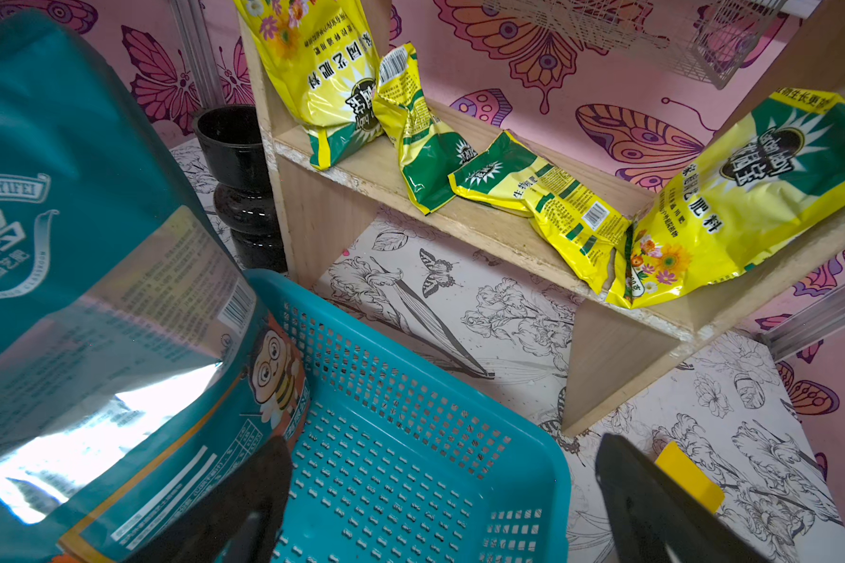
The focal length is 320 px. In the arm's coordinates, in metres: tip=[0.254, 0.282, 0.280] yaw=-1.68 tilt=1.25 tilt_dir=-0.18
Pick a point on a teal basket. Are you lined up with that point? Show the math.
Teal basket: pixel (541, 467)
Spot straight below the gripper: (388, 560)
Error right in the image ≈ 0.117 m
Error up in the image ≈ 0.052 m
Image right, in the arm's axes = (cos(yaw), sin(yaw)) = (cos(-1.68), sin(-1.68)) = (-0.109, -0.994)
Image up, in the arm's axes = (-sin(yaw), cos(yaw)) = (0.994, -0.109)
Move = error right × image right + error up × image up = 0.117 × (-0.109, -0.994) + 0.052 × (0.994, -0.109) = (0.039, -0.122) m
Target = tip + move = (0.254, 0.282) + (0.039, -0.122) = (0.293, 0.160) m
Length of the move = √(0.039² + (-0.122)²) = 0.128 m
Lined up (within 0.02 m)? 0.128 ≥ 0.02, so no
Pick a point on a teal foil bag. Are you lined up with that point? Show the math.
Teal foil bag: pixel (98, 290)
Spot straight below the gripper: (388, 560)
Error right in the image ≈ -0.168 m
Error up in the image ≈ 0.074 m
Image right, in the arm's axes = (cos(yaw), sin(yaw)) = (cos(-1.68), sin(-1.68)) = (-0.109, -0.994)
Image up, in the arm's axes = (-sin(yaw), cos(yaw)) = (0.994, -0.109)
Move = error right × image right + error up × image up = -0.168 × (-0.109, -0.994) + 0.074 × (0.994, -0.109) = (0.092, 0.159) m
Target = tip + move = (0.254, 0.282) + (0.092, 0.159) = (0.346, 0.441) m
Length of the move = √(0.092² + 0.159²) = 0.184 m
Lined up (within 0.02 m)? 0.184 ≥ 0.02, so no
